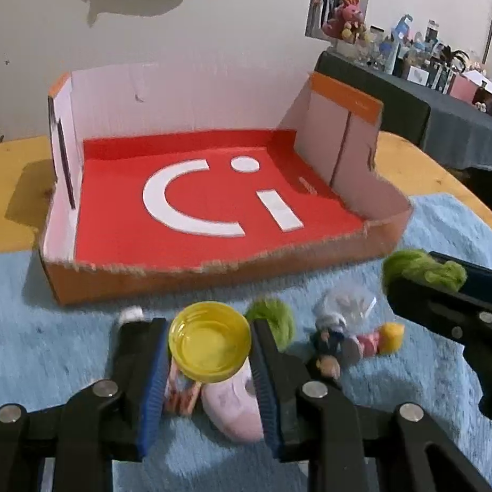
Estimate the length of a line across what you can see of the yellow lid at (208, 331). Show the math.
Physical size ≈ 3.1 cm
Opposite edges: (204, 301), (215, 383)
Apparent size = √((215 - 204)² + (383 - 301)²) = 83 px
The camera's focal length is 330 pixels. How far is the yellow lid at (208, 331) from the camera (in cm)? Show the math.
Distance from the camera = focal length × physical size / apparent size = 330 × 3.1 / 83 = 12.3 cm
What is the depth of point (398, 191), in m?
0.24
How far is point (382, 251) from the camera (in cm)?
25.0
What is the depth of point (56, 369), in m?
0.17
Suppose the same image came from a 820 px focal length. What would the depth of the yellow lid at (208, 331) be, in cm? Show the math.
Distance from the camera = focal length × physical size / apparent size = 820 × 3.1 / 83 = 30.6 cm
